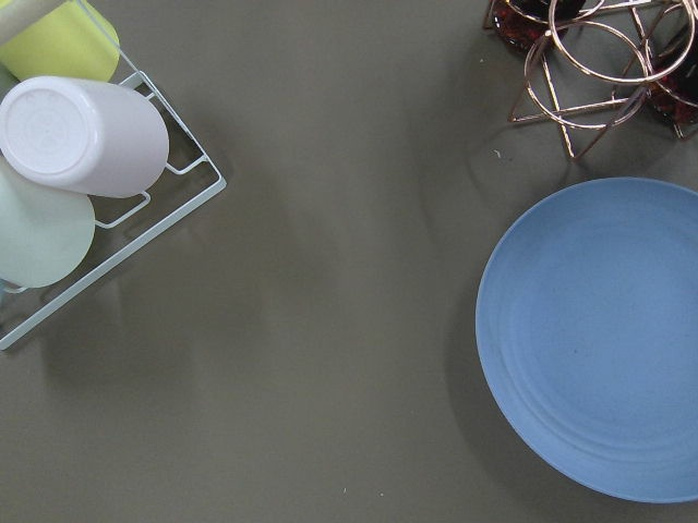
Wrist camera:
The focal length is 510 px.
What is the distance between the camera and point (545, 390)? Answer: around 374 mm
What is the depth value of the blue plate at pixel (600, 339)? Not visible? Then just say NOT_FOUND. Answer: around 379 mm
